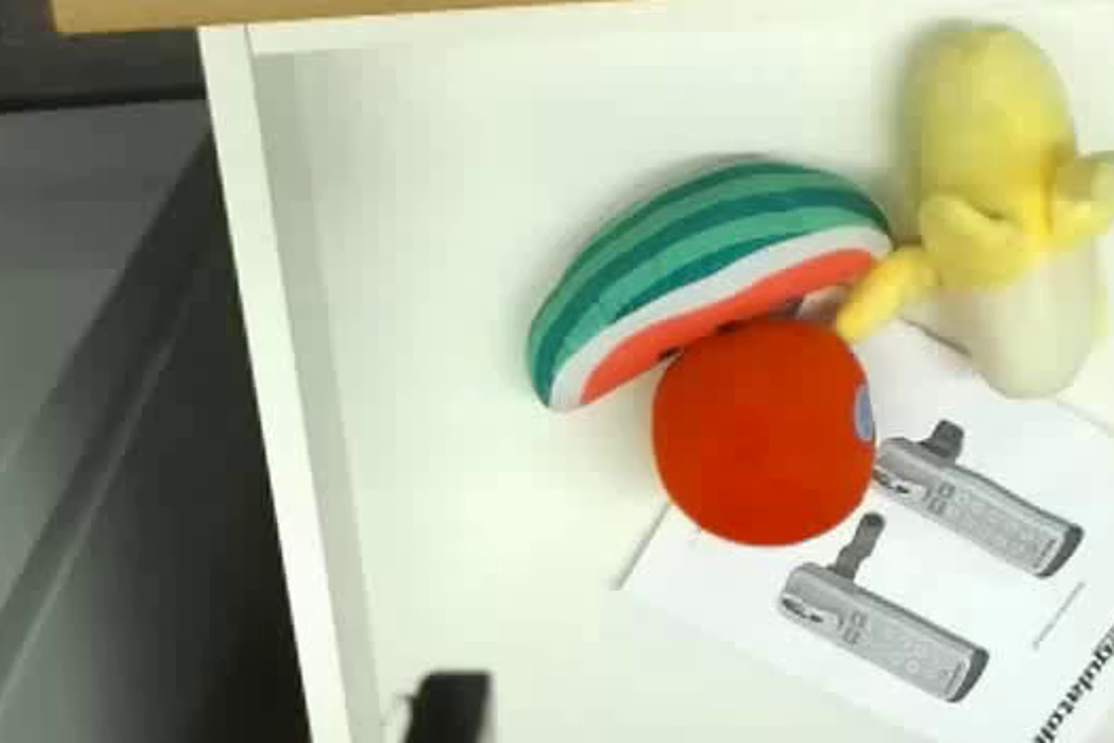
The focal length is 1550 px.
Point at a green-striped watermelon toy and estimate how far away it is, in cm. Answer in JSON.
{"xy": [706, 269], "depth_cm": 51.2}
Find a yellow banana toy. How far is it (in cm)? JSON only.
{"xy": [1002, 208], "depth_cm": 51.0}
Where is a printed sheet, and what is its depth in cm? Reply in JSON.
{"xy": [960, 553], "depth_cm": 62.5}
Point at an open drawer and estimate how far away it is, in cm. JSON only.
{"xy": [430, 608], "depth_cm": 62.5}
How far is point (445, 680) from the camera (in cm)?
15.1
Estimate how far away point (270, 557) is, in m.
0.995
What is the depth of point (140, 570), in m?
0.723
